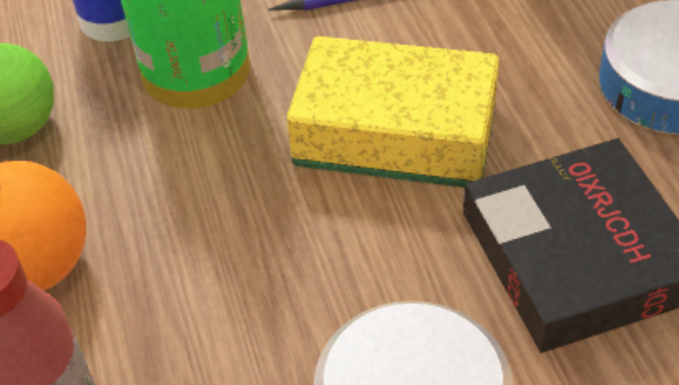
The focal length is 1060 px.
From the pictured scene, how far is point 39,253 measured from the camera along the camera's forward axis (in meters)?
0.522

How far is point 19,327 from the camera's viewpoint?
0.404 m

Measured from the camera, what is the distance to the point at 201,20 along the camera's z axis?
60.0 cm

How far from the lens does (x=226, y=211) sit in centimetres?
59.4

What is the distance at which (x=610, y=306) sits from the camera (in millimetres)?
512

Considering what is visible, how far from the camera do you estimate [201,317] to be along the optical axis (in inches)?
21.57

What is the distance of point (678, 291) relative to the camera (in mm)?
524

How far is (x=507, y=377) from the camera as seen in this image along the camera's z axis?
394 mm

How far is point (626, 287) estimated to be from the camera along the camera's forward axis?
515 millimetres
